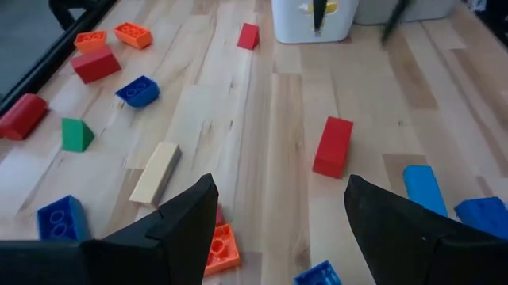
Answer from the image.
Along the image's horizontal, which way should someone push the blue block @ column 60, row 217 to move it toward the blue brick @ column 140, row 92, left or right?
Right
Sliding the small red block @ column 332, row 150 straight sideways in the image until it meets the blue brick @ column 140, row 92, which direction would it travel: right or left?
Left
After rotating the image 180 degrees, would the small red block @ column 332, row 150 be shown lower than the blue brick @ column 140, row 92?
No
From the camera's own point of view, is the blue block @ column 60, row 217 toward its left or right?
Left
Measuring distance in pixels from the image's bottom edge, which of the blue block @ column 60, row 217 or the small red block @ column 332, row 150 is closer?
The blue block
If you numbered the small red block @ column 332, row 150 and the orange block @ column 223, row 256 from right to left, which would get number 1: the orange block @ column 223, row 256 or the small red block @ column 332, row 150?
The small red block
